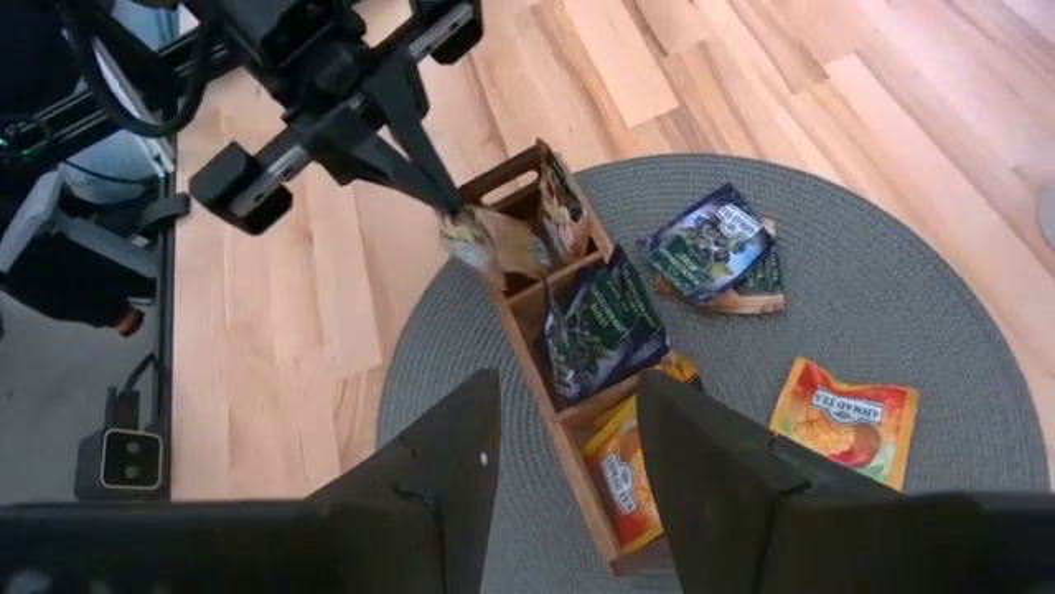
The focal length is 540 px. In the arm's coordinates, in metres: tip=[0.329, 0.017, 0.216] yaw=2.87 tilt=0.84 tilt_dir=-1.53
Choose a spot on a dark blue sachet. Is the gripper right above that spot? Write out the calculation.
Dark blue sachet: pixel (709, 241)
Going straight down, the gripper lands at: (666, 489)
Error right in the image ≈ 0.043 m
Error up in the image ≈ 0.145 m
Image right, in the arm's axes = (cos(yaw), sin(yaw)) = (cos(2.87), sin(2.87)) = (-0.963, 0.268)
Image up, in the arm's axes = (-sin(yaw), cos(yaw)) = (-0.268, -0.963)
Move = error right × image right + error up × image up = 0.043 × (-0.963, 0.268) + 0.145 × (-0.268, -0.963) = (-0.080, -0.128) m
Target = tip + move = (0.329, 0.017) + (-0.080, -0.128) = (0.249, -0.111) m
Length of the move = √((-0.080)² + (-0.128)²) = 0.151 m
Lined up (within 0.02 m)? 0.151 ≥ 0.02, so no
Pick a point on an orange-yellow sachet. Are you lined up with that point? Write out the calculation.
Orange-yellow sachet: pixel (627, 471)
Going straight down, the gripper lands at: (666, 489)
Error right in the image ≈ -0.015 m
Error up in the image ≈ 0.006 m
Image right, in the arm's axes = (cos(yaw), sin(yaw)) = (cos(2.87), sin(2.87)) = (-0.963, 0.268)
Image up, in the arm's axes = (-sin(yaw), cos(yaw)) = (-0.268, -0.963)
Move = error right × image right + error up × image up = -0.015 × (-0.963, 0.268) + 0.006 × (-0.268, -0.963) = (0.013, -0.010) m
Target = tip + move = (0.329, 0.017) + (0.013, -0.010) = (0.342, 0.007) m
Length of the move = √(0.013² + (-0.010)²) = 0.016 m
Lined up (within 0.02 m)? 0.016 < 0.02, so yes
